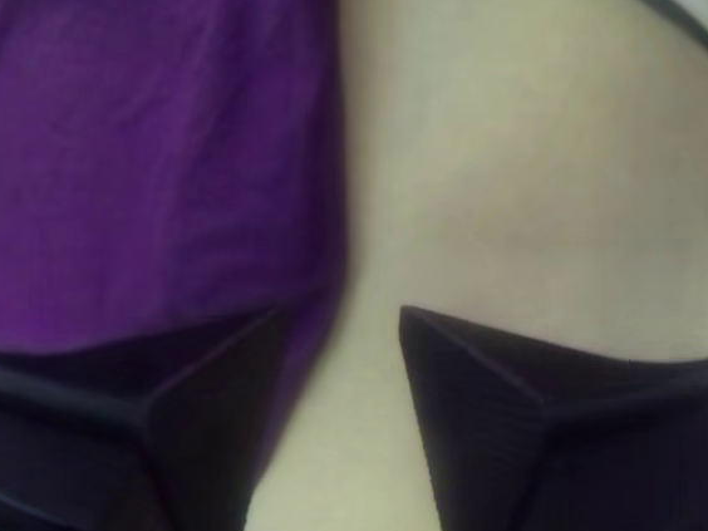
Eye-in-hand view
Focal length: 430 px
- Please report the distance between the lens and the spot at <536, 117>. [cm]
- 13.6 centimeters
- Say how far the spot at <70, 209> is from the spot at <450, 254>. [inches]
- 6.8 inches
